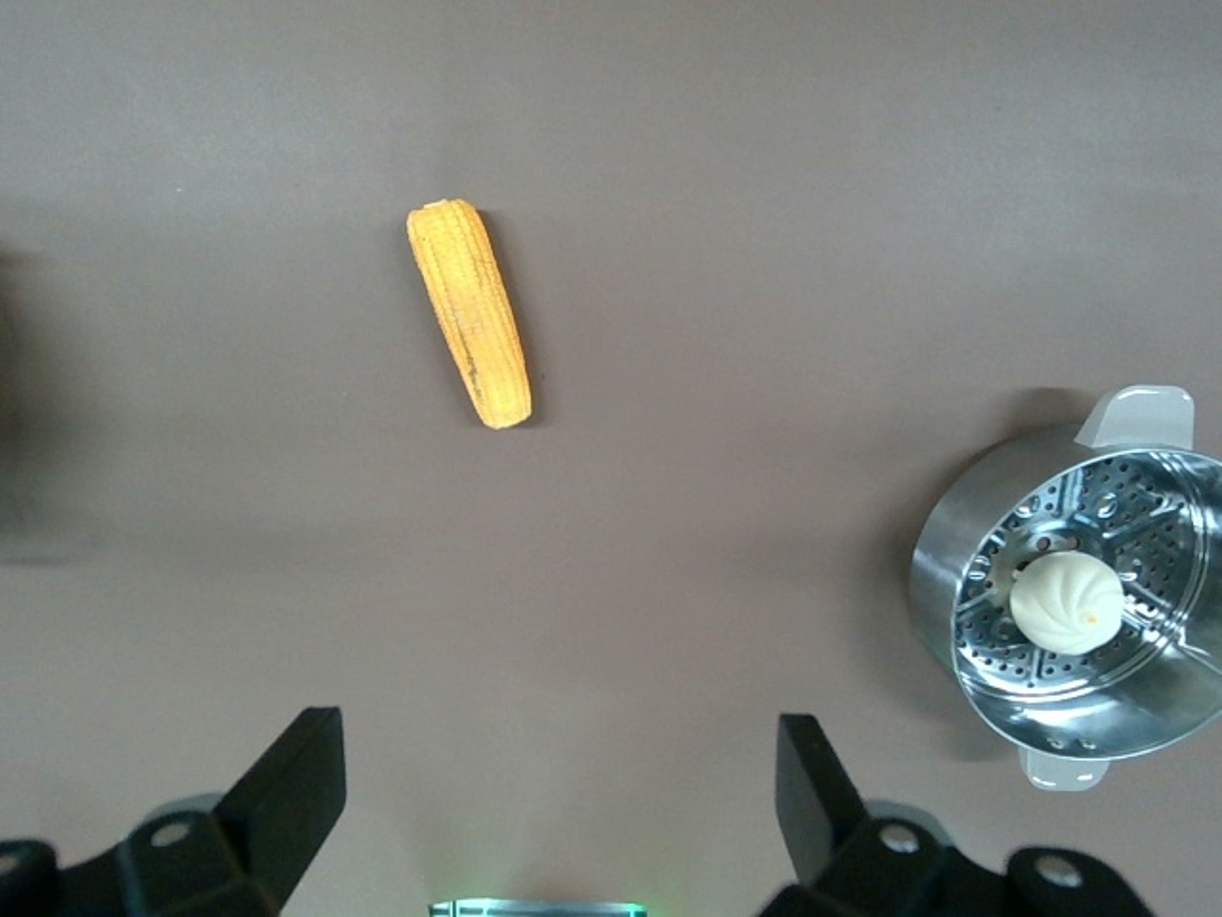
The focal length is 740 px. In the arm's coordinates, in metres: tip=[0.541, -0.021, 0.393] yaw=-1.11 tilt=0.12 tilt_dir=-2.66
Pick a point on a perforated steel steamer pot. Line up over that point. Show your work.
Perforated steel steamer pot: pixel (946, 574)
Going straight down, the gripper lands at: (594, 417)
Offset right in the picture: about 0.247 m
Offset up in the picture: about -0.103 m
Picture right, in the arm's axes = (cos(yaw), sin(yaw)) = (cos(-1.11), sin(-1.11)) = (0.445, -0.896)
Picture up, in the arm's axes = (-sin(yaw), cos(yaw)) = (0.896, 0.445)
Move = offset right * picture right + offset up * picture up = 0.247 * (0.445, -0.896) + (-0.103) * (0.896, 0.445) = (0.018, -0.267) m
New position = tip + move = (0.541, -0.021) + (0.018, -0.267) = (0.559, -0.288) m
Length of the move = sqrt(0.018^2 + (-0.267)^2) = 0.268 m
Lined up before moving (within 0.02 m)? 0.268 >= 0.02, so no
